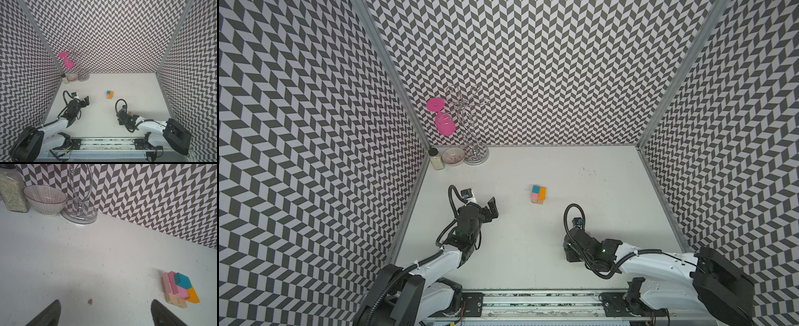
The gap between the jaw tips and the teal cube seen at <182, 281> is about 23.7 centimeters.
